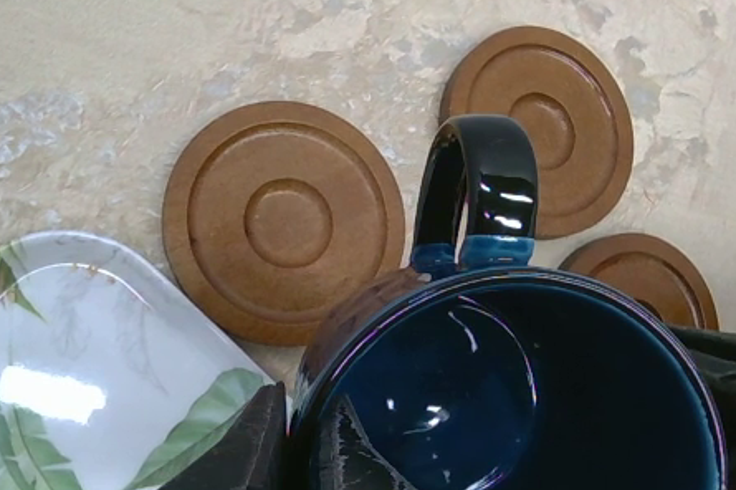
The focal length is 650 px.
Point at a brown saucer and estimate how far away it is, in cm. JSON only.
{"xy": [283, 206], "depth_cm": 29.0}
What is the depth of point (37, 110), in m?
0.27
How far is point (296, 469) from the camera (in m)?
0.12
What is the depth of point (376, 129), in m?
0.31
